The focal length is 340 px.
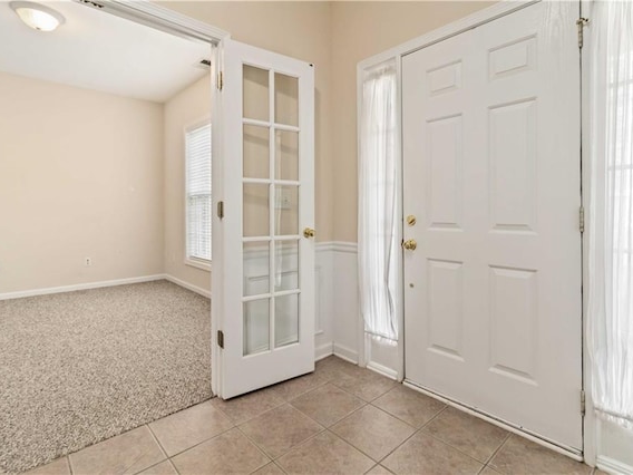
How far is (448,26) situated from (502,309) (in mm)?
1611

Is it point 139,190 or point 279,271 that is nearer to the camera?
point 279,271

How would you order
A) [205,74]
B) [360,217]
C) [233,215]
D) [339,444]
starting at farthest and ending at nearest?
[205,74] > [360,217] > [233,215] > [339,444]

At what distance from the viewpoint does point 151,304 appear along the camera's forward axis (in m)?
4.23

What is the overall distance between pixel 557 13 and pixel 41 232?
5854 mm

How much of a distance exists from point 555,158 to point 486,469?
1433 millimetres

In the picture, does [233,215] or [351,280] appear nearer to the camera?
[233,215]

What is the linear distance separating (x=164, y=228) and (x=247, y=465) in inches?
190

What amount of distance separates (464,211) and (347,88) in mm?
1337

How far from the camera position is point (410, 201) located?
2149mm

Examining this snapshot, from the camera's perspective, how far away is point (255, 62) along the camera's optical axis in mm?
2147

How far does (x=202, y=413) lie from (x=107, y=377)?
88cm

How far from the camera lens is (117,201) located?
5257 millimetres

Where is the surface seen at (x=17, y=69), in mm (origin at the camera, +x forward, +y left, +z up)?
(4334, 3695, 2076)

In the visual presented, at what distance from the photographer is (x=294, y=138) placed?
2.36 meters

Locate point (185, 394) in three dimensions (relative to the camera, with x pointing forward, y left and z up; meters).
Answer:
(2.15, 0.81, -0.98)

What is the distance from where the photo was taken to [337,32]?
2.64m

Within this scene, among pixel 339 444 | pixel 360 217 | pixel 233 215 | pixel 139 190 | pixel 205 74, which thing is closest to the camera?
pixel 339 444

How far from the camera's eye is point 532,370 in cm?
166

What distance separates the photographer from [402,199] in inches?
86.3

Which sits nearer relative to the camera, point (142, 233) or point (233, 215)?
point (233, 215)

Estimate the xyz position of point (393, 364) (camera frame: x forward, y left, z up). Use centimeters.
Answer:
(234, -54, -87)

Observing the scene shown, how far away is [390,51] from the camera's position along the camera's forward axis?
7.33ft
